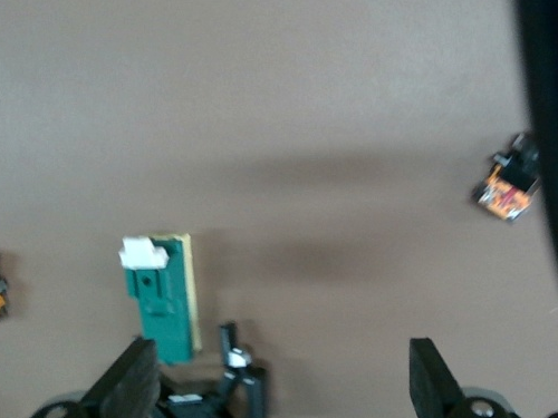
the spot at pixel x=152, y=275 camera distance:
38.3 centimeters
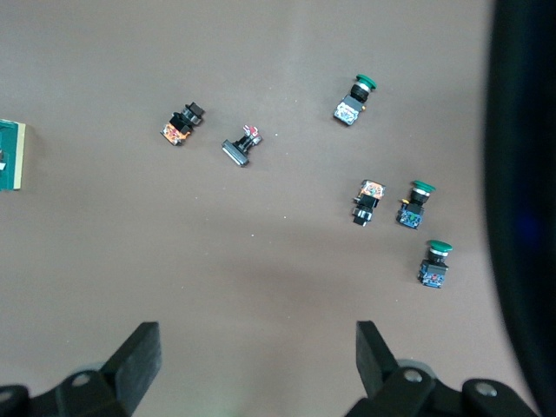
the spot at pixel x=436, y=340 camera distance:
62.7 centimeters
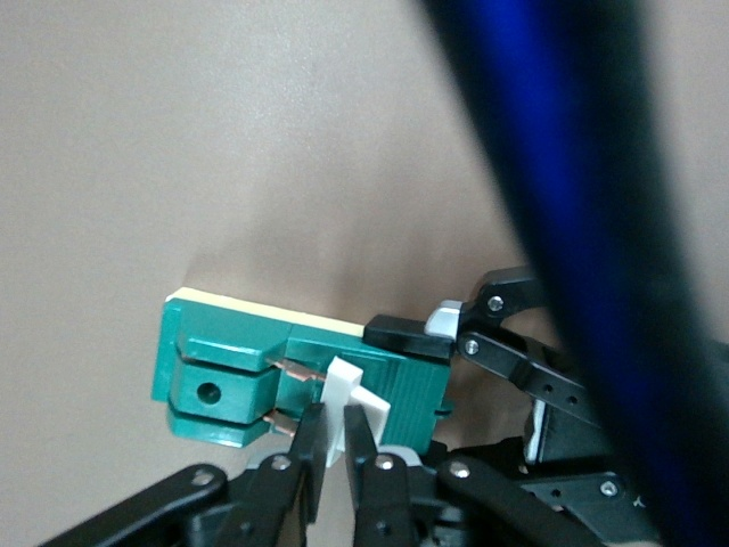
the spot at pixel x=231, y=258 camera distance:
19.4 centimeters
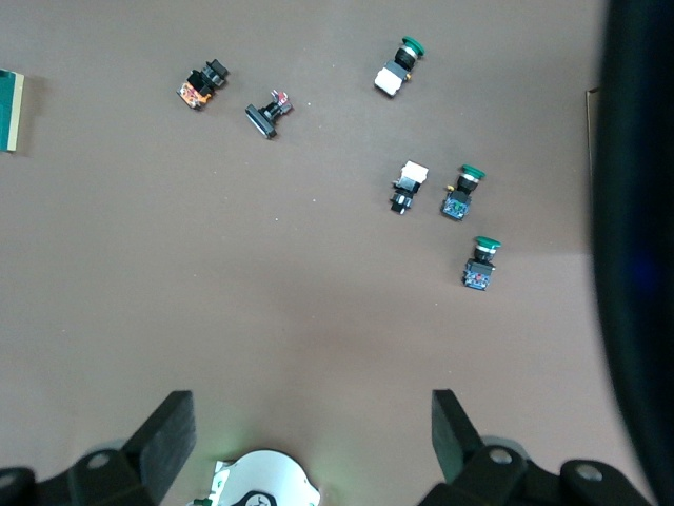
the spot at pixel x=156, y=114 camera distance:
63.7 centimeters
